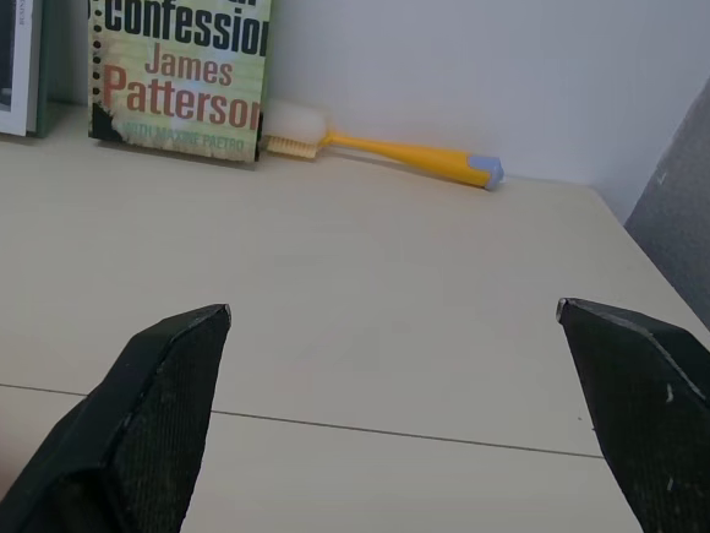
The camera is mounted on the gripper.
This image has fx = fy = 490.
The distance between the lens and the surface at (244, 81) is 49 cm.
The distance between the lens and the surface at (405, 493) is 24 cm.
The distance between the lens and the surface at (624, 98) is 57 cm.
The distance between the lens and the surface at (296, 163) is 54 cm.
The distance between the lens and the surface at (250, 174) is 50 cm.
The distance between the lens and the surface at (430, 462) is 25 cm.
